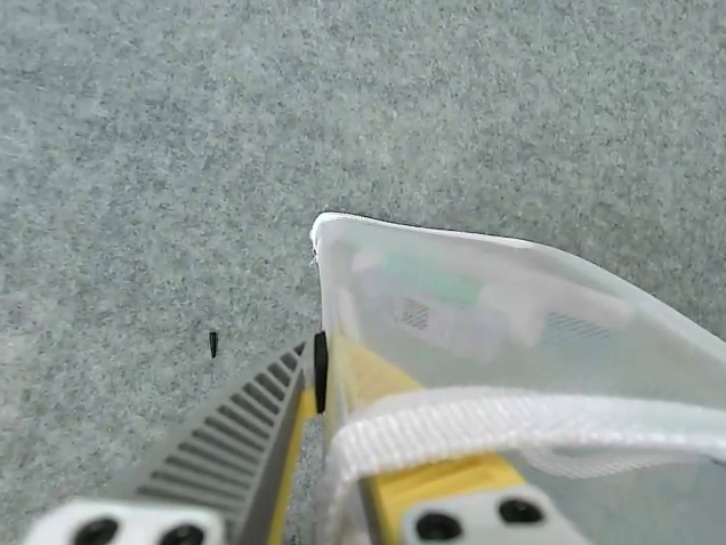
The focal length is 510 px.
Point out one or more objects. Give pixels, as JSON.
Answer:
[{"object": "pouch", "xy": [501, 330]}]

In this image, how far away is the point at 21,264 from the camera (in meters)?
0.232

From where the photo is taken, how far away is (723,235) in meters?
0.332

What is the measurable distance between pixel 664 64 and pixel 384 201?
0.206 metres

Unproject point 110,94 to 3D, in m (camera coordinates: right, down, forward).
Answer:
(-0.119, -0.084, 0.244)

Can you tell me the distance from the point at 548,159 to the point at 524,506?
0.860 feet

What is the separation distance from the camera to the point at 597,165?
0.310 meters

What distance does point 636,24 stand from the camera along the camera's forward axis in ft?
1.050

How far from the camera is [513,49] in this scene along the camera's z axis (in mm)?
298

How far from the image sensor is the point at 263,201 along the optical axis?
260mm

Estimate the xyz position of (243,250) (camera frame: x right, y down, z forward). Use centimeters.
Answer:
(-6.0, -1.1, 25.7)

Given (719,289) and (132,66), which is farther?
(719,289)

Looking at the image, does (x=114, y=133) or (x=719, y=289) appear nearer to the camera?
(x=114, y=133)

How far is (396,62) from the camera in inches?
11.03

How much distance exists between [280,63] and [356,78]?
0.133ft

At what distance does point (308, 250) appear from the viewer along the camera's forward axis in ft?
0.869

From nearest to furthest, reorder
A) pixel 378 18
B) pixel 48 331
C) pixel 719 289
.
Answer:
pixel 48 331, pixel 378 18, pixel 719 289

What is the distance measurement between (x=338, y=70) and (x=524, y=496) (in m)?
0.244
